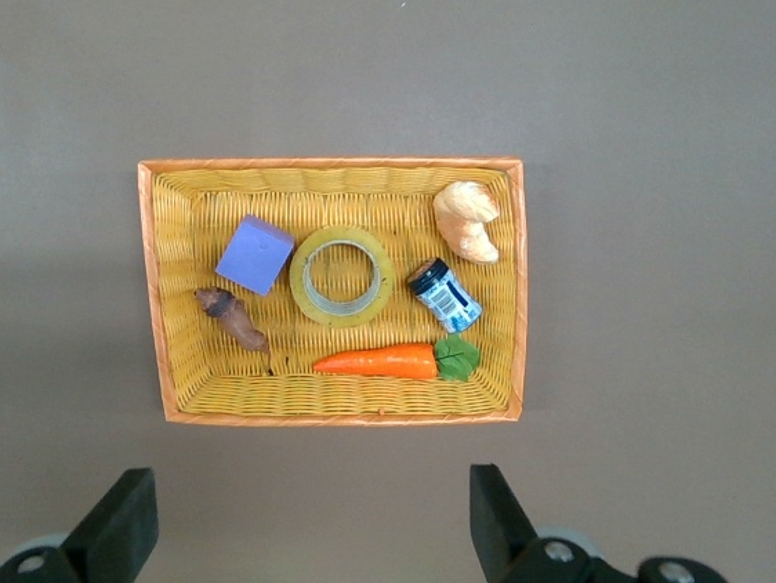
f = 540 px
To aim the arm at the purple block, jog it 8.2 cm left and 3.9 cm up.
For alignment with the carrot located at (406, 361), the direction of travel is right.
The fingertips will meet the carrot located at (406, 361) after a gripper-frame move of 7.9 cm right, 8.3 cm down and 43.3 cm forward.
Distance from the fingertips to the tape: 44.2 cm.
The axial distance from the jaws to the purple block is 39.5 cm.
